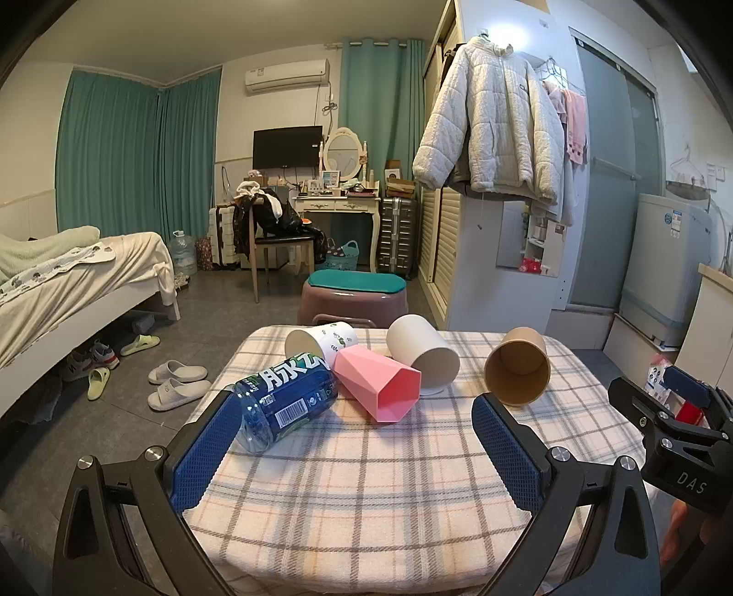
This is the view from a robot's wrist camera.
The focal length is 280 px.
How far is it from the plaid-covered table seen at [390, 481] over to the brown paper cup seen at [517, 366], in millimetres? Roughly is fine.
Answer: Approx. 253 mm.
What's the distance from my viewpoint to the pink faceted cup seen at [377, 385], in millimetres? Roughly is fine.
Answer: Approx. 271 mm.
Quick one: depth of the spot at pixel [144, 184], in millimetres? Roughly is fine.
Answer: Approx. 2483 mm.
